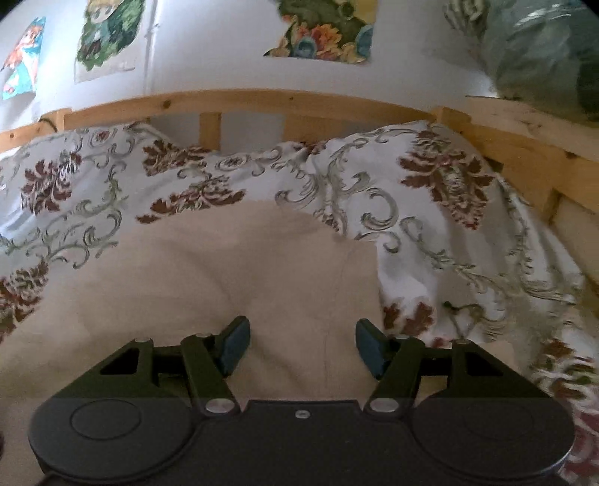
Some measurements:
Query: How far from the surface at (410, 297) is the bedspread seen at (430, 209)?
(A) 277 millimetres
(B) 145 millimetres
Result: (B) 145 millimetres
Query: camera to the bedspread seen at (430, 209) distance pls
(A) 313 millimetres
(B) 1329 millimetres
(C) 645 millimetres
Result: (A) 313 millimetres
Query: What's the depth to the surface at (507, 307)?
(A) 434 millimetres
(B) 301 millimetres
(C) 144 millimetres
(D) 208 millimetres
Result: (D) 208 millimetres
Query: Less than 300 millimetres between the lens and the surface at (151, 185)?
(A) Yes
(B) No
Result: (B) No
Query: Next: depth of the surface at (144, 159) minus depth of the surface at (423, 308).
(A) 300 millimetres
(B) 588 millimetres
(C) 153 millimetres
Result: (A) 300 millimetres
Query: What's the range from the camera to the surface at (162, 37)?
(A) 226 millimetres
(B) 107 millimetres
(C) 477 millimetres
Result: (C) 477 millimetres
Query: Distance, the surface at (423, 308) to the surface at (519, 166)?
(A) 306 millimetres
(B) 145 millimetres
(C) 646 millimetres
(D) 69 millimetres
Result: (A) 306 millimetres
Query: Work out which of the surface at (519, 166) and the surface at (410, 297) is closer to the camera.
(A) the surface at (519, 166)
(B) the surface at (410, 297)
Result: (B) the surface at (410, 297)
